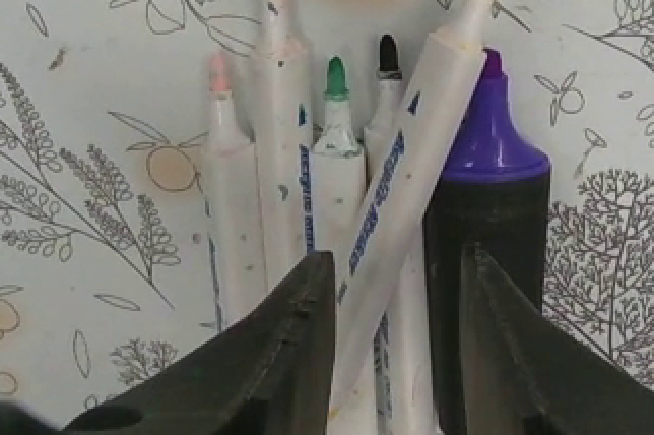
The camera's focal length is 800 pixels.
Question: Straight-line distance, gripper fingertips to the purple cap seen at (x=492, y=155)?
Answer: Roughly 1.4 in.

